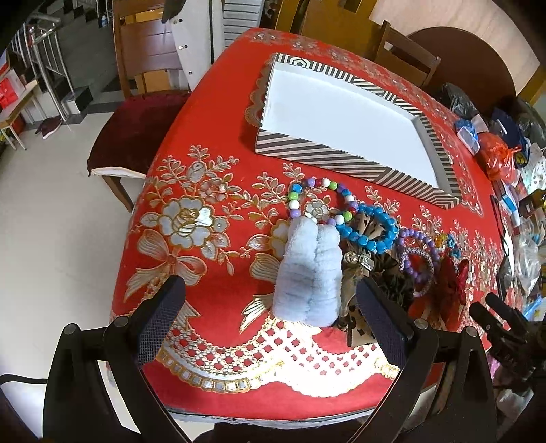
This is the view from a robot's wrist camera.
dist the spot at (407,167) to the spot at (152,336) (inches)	14.1
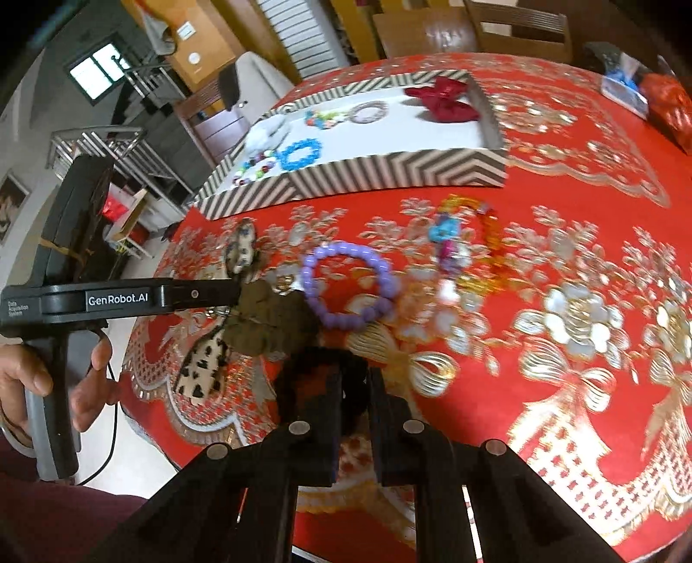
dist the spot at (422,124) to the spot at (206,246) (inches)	11.1
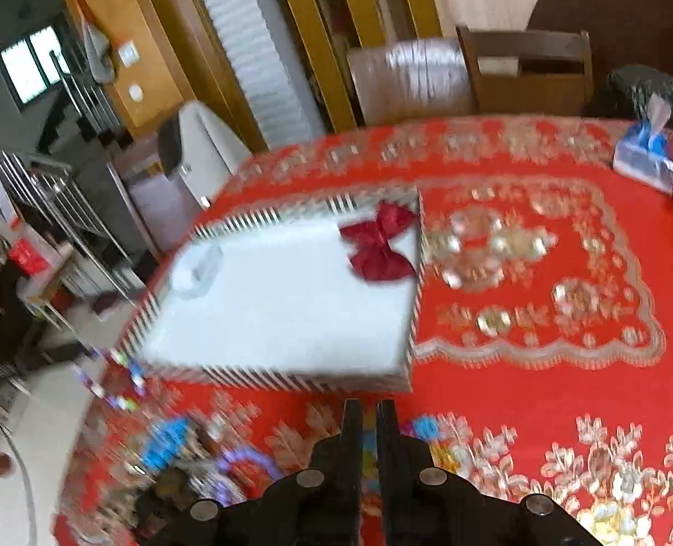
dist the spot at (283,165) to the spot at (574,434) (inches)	24.7
